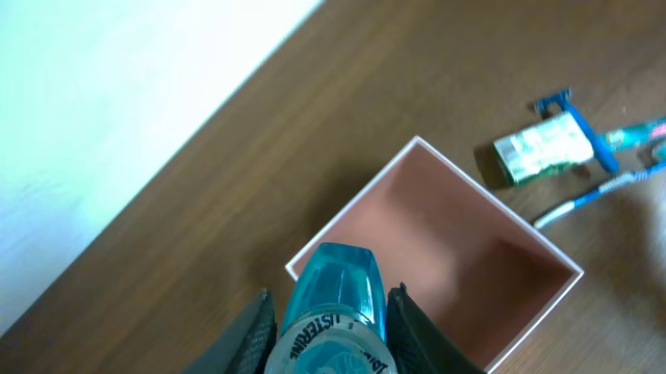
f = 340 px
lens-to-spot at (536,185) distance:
0.397 m
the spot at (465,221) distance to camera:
0.401 m
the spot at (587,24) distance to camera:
0.437 m
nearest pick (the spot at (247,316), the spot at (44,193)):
the spot at (247,316)
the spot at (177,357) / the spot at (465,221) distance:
0.404 m
